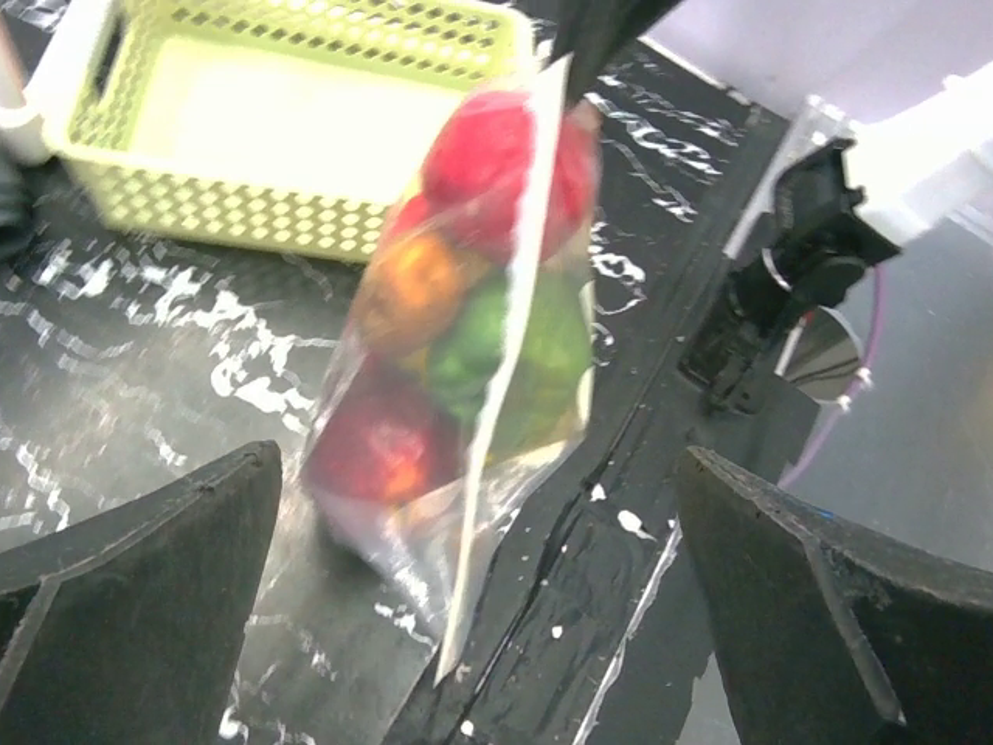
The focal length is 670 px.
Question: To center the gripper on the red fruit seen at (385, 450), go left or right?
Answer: left

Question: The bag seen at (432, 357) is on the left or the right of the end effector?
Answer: Left, judging by the image.

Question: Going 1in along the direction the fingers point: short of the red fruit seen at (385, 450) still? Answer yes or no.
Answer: Yes.

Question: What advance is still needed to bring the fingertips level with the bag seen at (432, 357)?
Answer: 84mm in the pointing direction.

